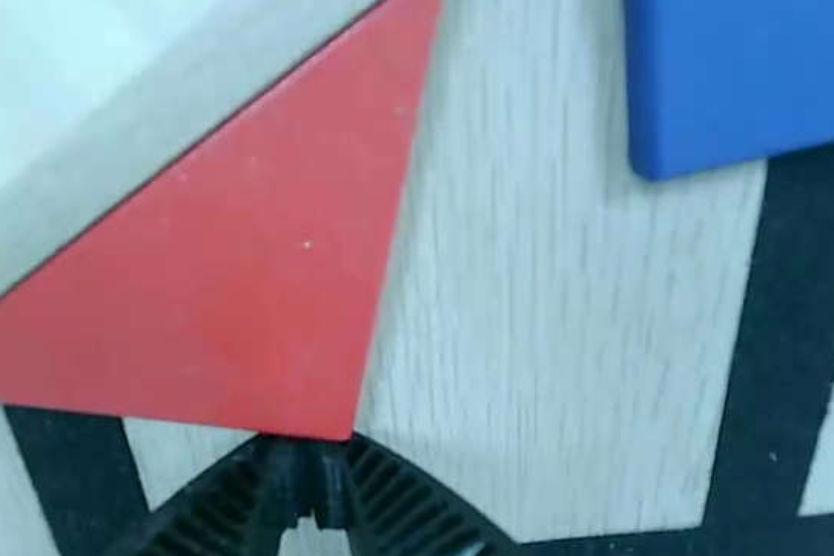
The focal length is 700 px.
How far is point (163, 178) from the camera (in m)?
0.099
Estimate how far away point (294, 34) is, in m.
0.092
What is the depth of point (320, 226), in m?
0.103
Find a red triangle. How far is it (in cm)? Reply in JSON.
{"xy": [237, 291], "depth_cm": 10.6}
